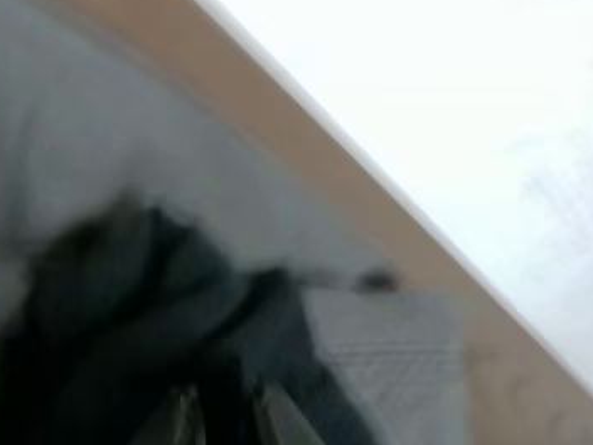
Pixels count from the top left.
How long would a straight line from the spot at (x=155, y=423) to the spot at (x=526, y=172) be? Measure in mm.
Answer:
373
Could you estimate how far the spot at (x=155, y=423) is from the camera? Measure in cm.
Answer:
7.2
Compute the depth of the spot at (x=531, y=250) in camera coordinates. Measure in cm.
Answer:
47.7
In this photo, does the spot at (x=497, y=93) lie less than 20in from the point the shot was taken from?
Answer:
yep
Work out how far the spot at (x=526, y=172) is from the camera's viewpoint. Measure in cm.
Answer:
39.6
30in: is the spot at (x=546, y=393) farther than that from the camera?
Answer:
nope
